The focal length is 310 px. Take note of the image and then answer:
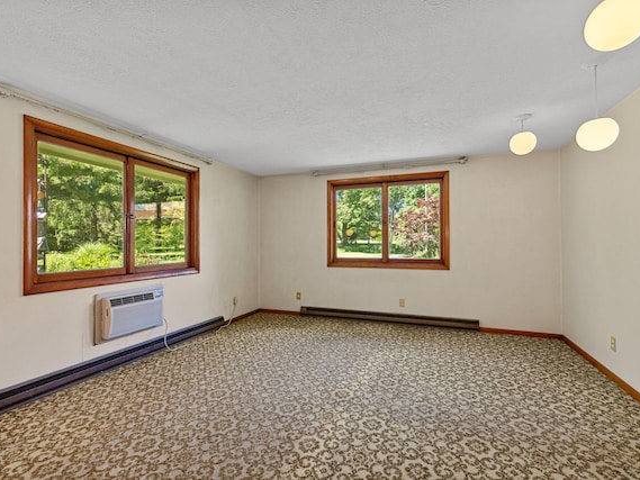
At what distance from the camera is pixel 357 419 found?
2114 millimetres

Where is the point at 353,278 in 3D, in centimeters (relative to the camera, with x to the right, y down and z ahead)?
(54, 60, 481)

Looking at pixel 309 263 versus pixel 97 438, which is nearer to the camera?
pixel 97 438

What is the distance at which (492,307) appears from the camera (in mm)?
4067

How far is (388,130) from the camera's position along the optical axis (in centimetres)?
318

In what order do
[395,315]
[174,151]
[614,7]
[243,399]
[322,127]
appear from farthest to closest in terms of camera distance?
1. [395,315]
2. [174,151]
3. [322,127]
4. [243,399]
5. [614,7]

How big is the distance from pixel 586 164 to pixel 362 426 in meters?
3.33

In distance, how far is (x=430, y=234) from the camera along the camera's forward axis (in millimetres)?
4502

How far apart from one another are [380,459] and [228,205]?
12.8 ft

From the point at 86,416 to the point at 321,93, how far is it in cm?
291

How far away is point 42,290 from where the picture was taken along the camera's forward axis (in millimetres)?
2548

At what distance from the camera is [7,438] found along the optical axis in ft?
6.44

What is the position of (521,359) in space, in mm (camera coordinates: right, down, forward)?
(2101, 1240, 3133)

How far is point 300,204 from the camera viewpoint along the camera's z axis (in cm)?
512

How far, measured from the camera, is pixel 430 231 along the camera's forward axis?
14.8 feet

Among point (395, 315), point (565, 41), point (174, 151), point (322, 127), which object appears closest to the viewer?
point (565, 41)

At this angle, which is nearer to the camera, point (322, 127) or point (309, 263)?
point (322, 127)

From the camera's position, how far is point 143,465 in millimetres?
1706

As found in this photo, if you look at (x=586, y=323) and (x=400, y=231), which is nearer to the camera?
(x=586, y=323)

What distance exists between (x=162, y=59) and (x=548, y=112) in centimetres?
312

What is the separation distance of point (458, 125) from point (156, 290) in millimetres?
3649

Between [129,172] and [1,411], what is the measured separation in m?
2.26

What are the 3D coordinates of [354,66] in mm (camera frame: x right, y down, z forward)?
(233, -1139, 2006)
